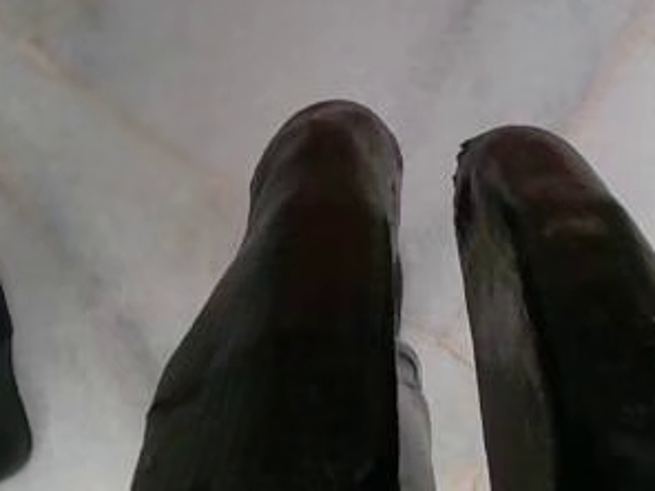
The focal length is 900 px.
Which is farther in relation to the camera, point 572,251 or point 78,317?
point 78,317

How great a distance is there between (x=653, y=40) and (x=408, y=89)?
184 mm

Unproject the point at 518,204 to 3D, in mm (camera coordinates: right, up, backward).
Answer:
(17, 4, -77)

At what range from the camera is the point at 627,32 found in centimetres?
63.0

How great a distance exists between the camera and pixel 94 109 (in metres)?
0.67

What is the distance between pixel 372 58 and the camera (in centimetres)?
64.8

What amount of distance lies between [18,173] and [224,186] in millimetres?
159

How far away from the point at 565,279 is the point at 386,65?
59.6 cm

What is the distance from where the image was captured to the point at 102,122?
26.51 inches

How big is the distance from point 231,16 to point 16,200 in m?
0.21

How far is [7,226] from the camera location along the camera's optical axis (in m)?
0.69

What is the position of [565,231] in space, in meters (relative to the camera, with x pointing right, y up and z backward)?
(0.019, 0.001, -0.072)

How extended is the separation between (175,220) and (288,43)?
0.514 feet

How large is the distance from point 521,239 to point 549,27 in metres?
0.60

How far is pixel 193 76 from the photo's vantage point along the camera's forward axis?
0.66 metres

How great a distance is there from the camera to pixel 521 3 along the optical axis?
2.081ft

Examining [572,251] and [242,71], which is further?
[242,71]

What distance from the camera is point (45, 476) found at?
2.356 feet

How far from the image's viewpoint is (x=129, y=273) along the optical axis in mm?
686

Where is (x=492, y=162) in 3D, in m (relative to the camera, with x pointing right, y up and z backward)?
(0.016, 0.008, -0.086)
